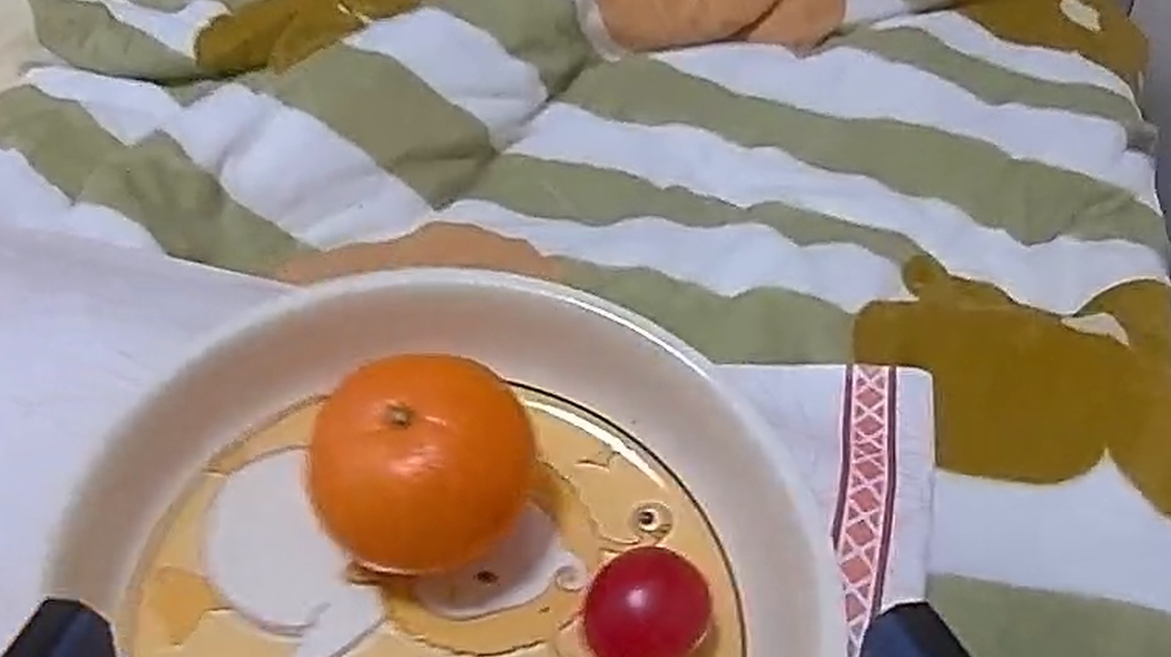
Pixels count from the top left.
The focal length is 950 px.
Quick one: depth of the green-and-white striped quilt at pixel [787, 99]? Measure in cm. 68.1cm
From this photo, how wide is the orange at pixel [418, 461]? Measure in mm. 56mm
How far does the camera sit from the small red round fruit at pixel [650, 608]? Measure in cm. 21.6cm
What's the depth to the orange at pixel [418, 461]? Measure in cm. 22.1cm
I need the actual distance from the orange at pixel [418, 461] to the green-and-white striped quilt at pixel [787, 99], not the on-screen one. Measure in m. 0.569m
